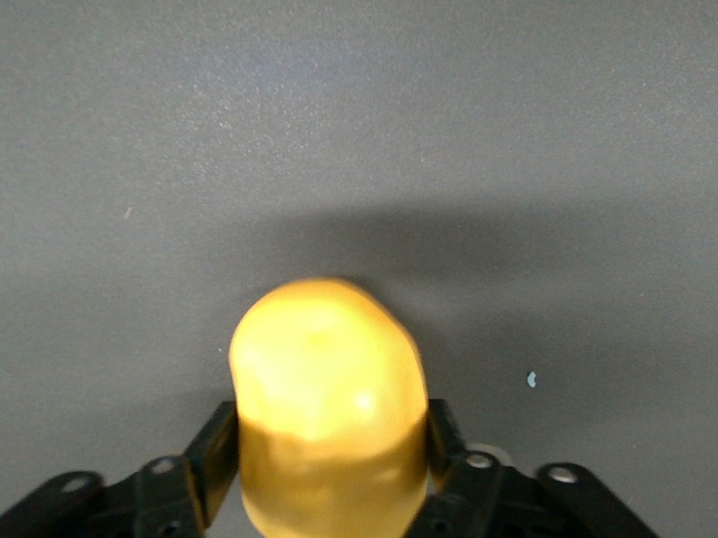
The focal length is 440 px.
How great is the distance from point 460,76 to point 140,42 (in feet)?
0.37

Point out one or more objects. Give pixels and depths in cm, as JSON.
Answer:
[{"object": "potato", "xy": [325, 371], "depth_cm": 12.9}]

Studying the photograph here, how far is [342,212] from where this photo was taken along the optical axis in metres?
0.16

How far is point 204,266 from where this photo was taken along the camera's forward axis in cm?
16.3

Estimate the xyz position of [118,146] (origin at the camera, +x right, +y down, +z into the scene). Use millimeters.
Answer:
(-87, -46, 155)

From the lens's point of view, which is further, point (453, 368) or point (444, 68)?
point (453, 368)

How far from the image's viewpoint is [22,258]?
16.1cm

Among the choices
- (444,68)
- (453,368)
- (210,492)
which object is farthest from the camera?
(453,368)

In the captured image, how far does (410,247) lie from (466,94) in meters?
0.06

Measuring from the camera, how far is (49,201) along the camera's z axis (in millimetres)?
157

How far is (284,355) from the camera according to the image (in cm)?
13.2

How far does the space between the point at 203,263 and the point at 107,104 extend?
6.5cm

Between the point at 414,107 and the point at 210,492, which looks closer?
the point at 210,492

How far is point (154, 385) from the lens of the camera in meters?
0.17

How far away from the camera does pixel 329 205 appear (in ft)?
0.53

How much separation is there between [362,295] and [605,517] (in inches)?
3.56

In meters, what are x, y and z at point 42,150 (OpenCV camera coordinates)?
(-0.115, -0.044, 0.154)

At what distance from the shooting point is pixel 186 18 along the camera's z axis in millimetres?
147
